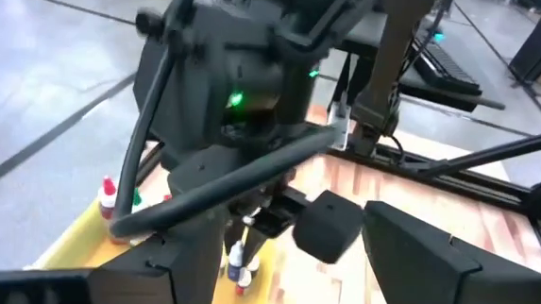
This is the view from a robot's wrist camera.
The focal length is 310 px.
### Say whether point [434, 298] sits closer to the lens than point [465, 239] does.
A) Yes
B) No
A

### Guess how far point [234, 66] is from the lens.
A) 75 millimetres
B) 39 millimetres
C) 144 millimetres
C

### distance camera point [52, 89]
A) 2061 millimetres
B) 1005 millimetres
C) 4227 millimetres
A

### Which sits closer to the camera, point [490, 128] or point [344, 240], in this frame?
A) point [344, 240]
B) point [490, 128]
A

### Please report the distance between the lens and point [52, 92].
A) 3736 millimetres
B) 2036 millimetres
B

